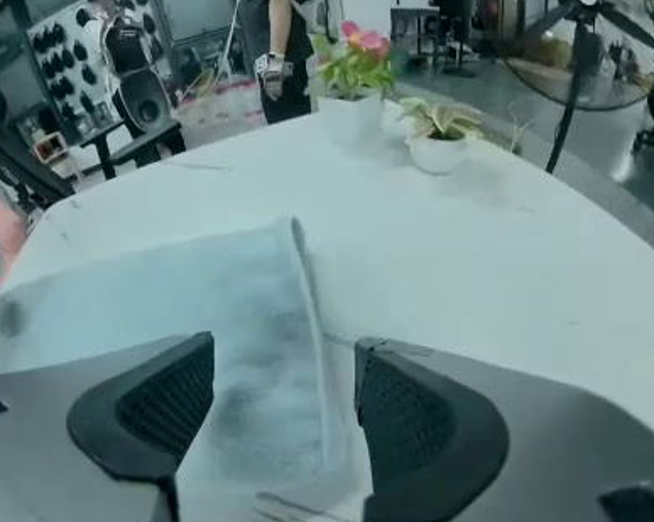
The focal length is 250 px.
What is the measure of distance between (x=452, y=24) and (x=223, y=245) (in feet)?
13.851

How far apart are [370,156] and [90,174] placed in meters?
3.563

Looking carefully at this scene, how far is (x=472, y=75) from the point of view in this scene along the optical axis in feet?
7.654

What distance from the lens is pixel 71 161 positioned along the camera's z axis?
6.455 feet

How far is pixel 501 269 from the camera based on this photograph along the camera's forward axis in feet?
0.588

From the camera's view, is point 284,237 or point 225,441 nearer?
point 225,441

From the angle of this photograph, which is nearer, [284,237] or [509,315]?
[509,315]

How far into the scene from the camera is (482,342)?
0.148 meters

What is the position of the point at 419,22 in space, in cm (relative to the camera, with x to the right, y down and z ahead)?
(131.8, -289.4, 234.4)

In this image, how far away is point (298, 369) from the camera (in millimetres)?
148

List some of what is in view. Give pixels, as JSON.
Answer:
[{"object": "person", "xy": [272, 12]}]

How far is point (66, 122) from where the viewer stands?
1.865 meters

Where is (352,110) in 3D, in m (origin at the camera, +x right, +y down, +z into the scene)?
(0.035, -0.174, 0.269)

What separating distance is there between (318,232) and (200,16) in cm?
330.5

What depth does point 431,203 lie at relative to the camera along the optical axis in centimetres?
23.2

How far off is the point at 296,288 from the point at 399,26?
3.464 meters

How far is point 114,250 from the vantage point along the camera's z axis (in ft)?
0.724

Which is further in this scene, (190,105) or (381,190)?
(190,105)
